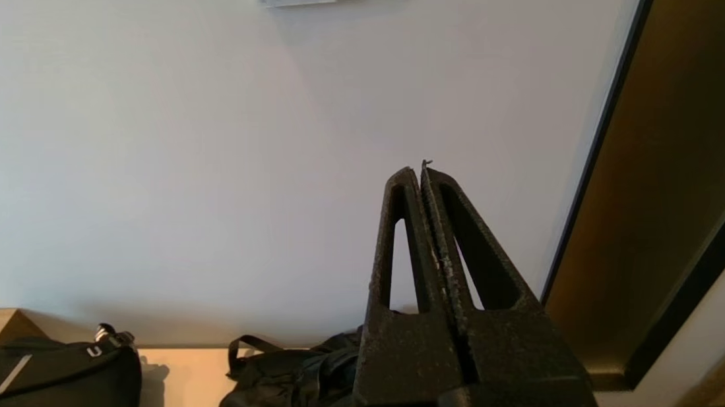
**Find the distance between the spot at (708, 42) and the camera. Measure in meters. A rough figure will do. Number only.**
0.48

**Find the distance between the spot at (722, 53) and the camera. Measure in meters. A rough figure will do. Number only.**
0.49

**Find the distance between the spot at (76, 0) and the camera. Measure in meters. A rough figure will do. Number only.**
0.48

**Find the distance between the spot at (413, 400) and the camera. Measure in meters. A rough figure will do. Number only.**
0.07

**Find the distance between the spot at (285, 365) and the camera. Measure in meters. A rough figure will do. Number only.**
0.85

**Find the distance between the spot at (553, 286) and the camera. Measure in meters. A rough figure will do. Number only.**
0.79

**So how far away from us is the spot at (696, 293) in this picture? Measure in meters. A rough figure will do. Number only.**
0.80

